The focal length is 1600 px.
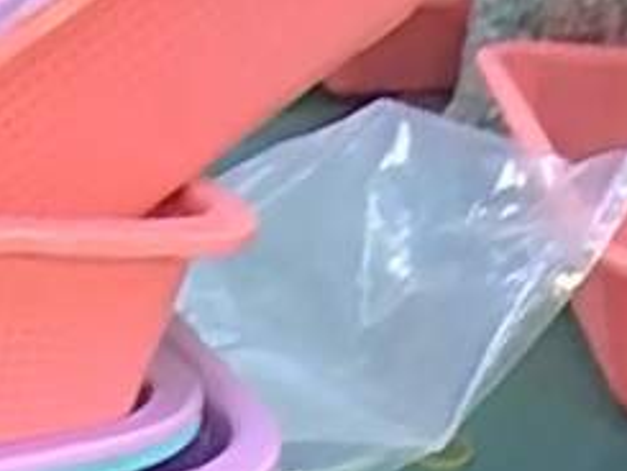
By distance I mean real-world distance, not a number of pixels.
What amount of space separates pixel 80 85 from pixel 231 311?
0.341 m

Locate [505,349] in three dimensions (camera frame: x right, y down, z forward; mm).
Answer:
(68, 40, 564)

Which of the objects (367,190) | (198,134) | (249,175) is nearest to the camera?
(198,134)

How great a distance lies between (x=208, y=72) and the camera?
40.7 cm

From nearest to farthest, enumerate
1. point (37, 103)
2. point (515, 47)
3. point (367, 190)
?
point (37, 103) < point (367, 190) < point (515, 47)

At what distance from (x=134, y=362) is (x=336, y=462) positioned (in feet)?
0.521

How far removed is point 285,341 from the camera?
0.658 meters

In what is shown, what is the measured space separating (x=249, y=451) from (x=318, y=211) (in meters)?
0.303

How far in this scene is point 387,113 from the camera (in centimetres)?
71.6

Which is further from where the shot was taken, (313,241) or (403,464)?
(313,241)

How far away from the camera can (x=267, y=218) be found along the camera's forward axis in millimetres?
723

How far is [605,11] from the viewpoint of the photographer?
87.0 cm

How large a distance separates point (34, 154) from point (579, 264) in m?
0.254

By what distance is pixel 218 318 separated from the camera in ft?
2.286

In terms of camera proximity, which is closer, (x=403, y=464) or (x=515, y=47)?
(x=403, y=464)

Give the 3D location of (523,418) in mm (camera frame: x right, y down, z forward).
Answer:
(80, 70, 611)

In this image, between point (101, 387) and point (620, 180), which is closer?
point (101, 387)

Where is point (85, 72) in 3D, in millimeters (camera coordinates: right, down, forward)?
(-53, -38, 375)

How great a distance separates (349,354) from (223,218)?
24.5 cm

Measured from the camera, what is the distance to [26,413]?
0.390 metres

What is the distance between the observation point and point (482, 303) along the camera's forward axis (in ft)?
1.904

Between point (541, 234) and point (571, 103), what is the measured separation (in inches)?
10.57

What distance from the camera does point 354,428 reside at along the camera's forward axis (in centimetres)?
56.0
